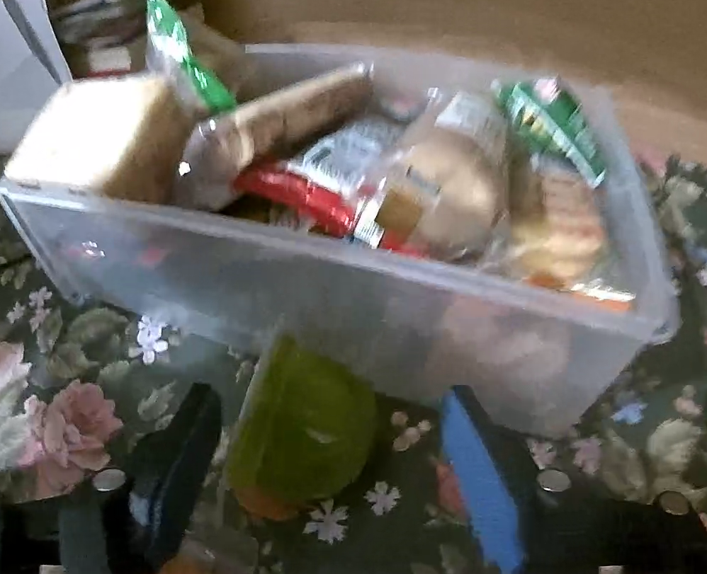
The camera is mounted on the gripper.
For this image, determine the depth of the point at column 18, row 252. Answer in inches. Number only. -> 8.8
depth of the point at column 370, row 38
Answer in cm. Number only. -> 28.4
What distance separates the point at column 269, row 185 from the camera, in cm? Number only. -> 15.7
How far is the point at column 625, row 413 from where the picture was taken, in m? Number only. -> 0.141
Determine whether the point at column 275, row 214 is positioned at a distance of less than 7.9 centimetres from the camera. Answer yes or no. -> no
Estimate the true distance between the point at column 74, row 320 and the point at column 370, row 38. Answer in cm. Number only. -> 26.9
